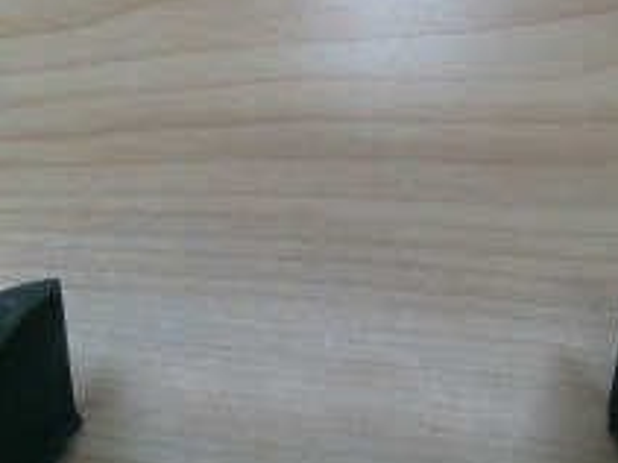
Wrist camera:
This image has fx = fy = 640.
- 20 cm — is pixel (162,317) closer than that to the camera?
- Yes.
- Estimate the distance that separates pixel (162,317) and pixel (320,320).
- 2.7 cm.
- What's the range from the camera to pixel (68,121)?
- 12.8 cm.
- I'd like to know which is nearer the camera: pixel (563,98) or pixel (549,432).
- Pixel (549,432).
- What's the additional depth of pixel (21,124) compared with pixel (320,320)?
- 2.0 cm.
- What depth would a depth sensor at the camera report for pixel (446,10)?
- 14.7 cm.
